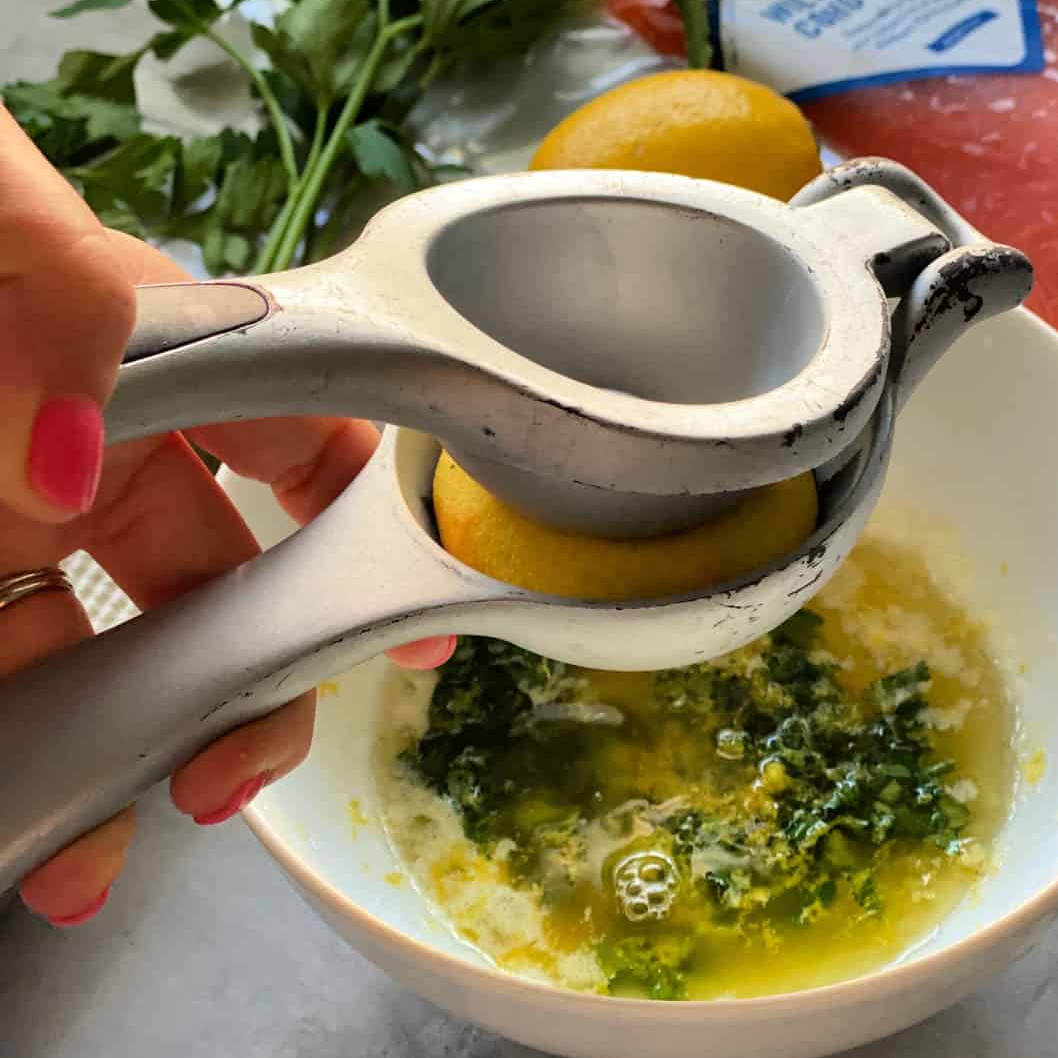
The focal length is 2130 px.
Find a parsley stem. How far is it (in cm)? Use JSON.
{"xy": [333, 144], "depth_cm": 48.4}
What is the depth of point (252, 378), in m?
0.29
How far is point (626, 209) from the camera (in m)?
0.34
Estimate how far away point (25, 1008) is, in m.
0.38
